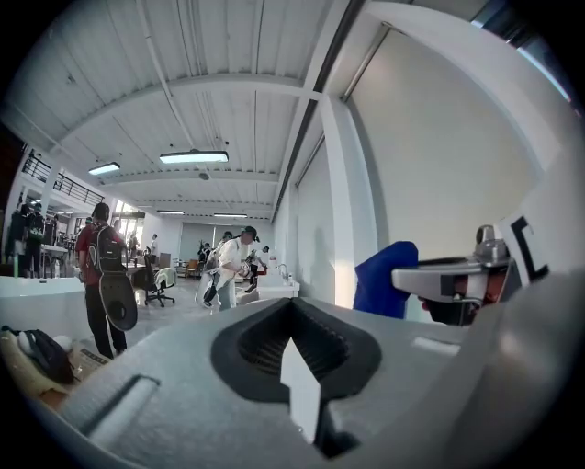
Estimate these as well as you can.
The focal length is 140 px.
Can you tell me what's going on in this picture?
A fisheye view from a gripper shows a bright, white-walled workshop-like room with several people standing around and some desks and chairs in the background.

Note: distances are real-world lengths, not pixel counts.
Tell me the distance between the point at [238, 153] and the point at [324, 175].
1.72 metres.

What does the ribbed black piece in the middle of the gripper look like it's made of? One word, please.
Rubber

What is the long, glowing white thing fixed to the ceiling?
It is a ceiling light.

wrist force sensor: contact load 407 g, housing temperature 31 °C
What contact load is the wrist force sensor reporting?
407 g

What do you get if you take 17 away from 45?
It's 28.

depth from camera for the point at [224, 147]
2.03 metres.

